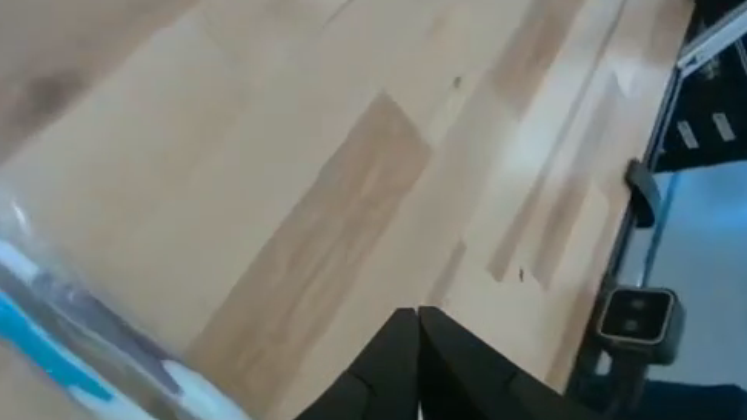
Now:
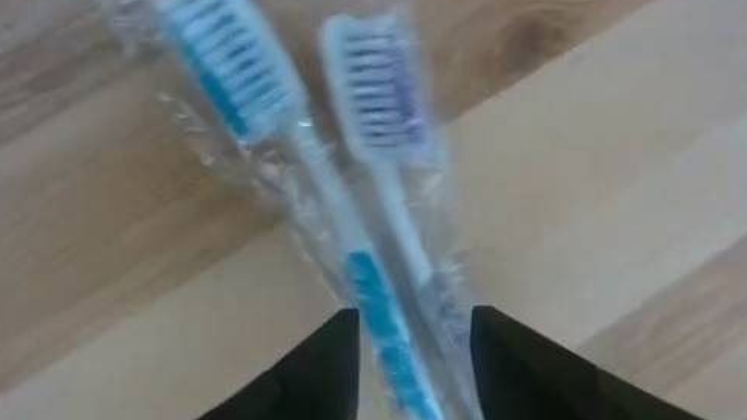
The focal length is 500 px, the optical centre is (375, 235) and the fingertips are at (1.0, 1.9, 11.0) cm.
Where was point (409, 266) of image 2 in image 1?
[10, 268]
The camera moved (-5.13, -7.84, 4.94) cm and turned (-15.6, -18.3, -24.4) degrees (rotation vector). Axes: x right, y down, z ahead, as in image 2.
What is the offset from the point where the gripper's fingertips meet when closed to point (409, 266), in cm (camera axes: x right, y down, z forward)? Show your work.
Same point in image 1: (10, 268)
Lens distortion: small
With the camera's turn undone = (10, 268) rotated by (15.6, 18.3, 24.4) degrees = (242, 30)
Disparity in y = 30 - 266 = -236 px
Pixels from centre = 30 - 235 = -205 px
Depth = (focal length * move down - pixels from centre * move ahead) / disparity = (500 * (-7.84) - (-205) * 4.94) / (-236) = (-3920 - (-1012.7)) / (-236) = -2907.3 / (-236) = 12.3 cm
Right of the camera = (x - centre x) * depth / focal length = (409 - 375) * 12.3 / 500 = 0.8 cm
Down from the camera = (y - centre y) * depth / focal length = (266 - 235) * 12.3 / 500 = 0.8 cm
From the fingertips = (right, down, depth) - fingertips = (0.8, 0.8, 12.3) - (1.0, 1.9, 11.0) = (-0.2, -1.1, 1.3) cm
Between the fingers? no
